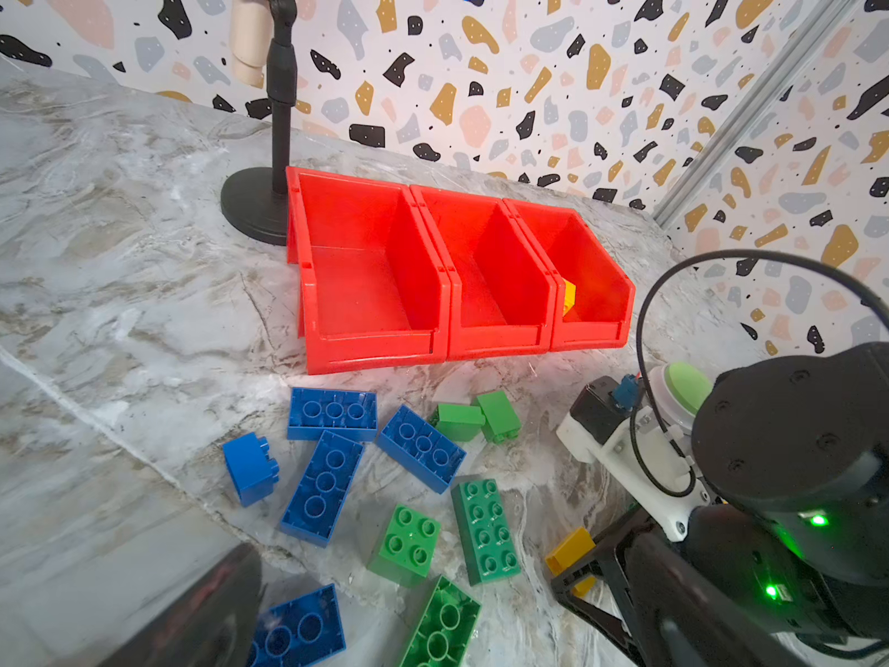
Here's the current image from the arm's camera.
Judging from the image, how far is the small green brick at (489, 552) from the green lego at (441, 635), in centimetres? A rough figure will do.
Approx. 6 cm
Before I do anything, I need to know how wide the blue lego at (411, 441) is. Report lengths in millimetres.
Approx. 38 mm
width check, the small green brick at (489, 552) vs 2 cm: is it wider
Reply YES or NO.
YES
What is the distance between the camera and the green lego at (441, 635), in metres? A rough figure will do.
Approx. 0.22 m
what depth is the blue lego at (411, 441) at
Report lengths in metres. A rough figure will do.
Approx. 0.30 m
